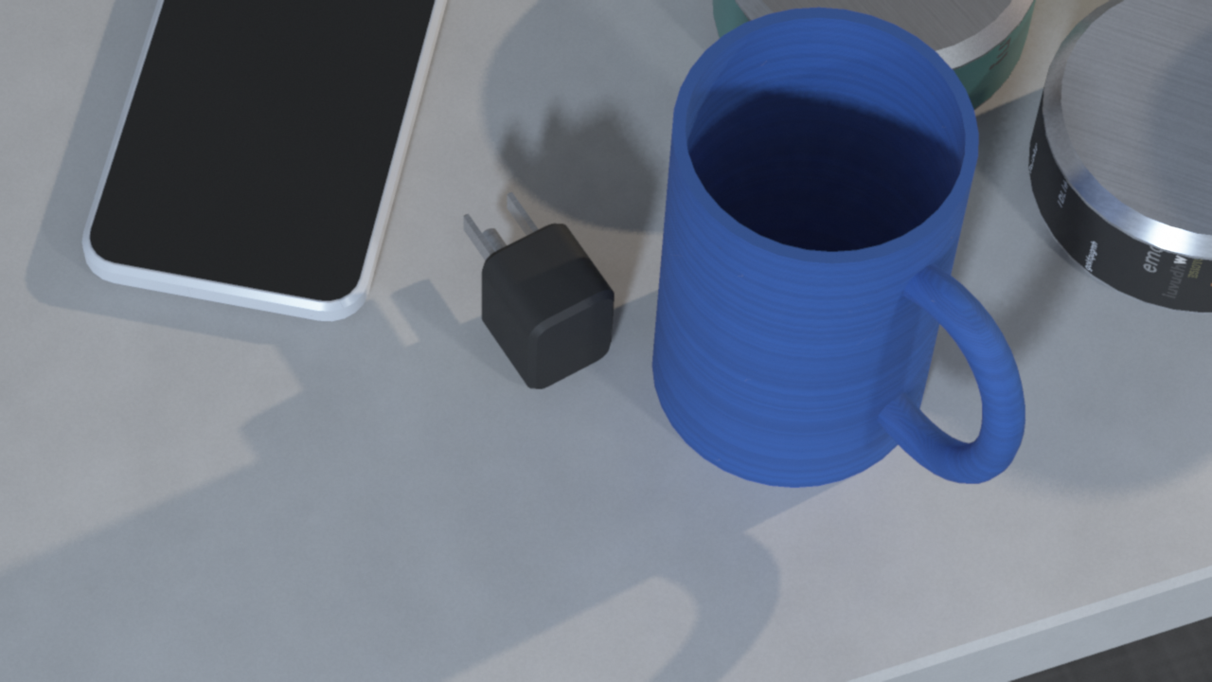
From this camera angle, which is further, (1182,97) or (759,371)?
(1182,97)

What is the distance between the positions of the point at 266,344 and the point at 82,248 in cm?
5.6

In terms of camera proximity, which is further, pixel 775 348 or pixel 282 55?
pixel 282 55

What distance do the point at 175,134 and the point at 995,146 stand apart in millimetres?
214

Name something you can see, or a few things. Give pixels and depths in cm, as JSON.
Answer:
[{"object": "charger", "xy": [543, 299], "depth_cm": 82.7}]

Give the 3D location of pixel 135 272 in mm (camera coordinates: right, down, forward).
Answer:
(-119, -17, 857)

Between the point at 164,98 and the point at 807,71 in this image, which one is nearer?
the point at 807,71

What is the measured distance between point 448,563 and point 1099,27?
0.712ft

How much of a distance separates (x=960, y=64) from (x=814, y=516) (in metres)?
0.124

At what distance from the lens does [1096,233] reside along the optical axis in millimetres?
854

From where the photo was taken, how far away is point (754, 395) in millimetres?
805

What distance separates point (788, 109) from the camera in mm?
814

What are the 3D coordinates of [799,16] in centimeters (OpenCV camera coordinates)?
(4.5, -7.5, 78.2)

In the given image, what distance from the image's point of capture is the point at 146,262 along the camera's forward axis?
85.8 centimetres

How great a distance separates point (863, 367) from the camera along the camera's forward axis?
0.793 m

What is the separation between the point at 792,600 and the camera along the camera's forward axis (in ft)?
2.707

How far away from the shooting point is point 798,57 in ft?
2.609

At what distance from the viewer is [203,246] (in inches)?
33.89
